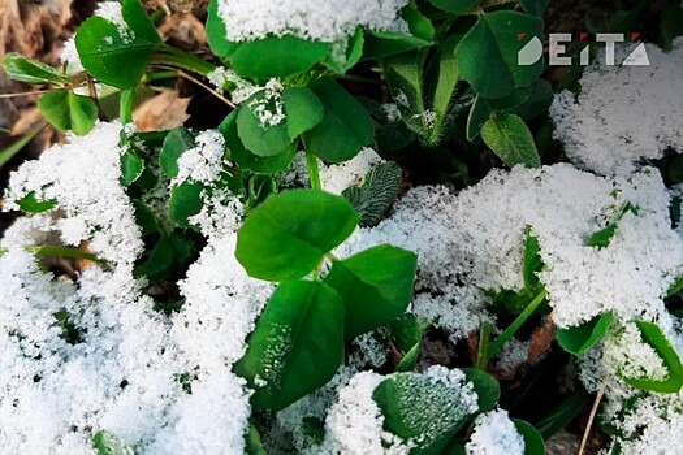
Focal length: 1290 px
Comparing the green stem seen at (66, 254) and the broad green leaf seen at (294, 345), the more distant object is the green stem.
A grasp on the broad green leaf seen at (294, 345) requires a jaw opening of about fourteen millimetres.
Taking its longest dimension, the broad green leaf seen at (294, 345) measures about twenty-one millimetres.
